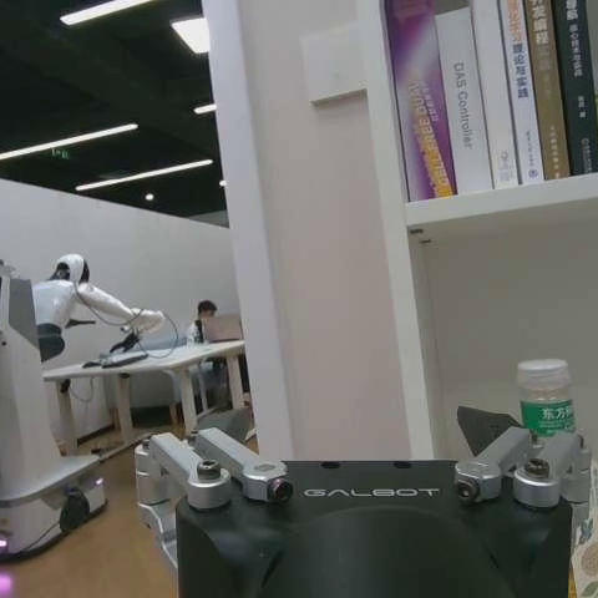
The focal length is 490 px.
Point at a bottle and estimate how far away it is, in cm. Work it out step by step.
Location: (543, 379)
Edge pixels: (521, 400), (569, 395)
Apparent size = √((569 - 521)² + (400 - 395)²) = 48 px
Actual size ≈ 3.7 cm
Distance = focal length × actual size / apparent size = 490 × 3.7 / 48 = 37.8 cm
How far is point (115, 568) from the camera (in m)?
2.010
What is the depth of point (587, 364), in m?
0.584
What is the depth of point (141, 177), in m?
6.608
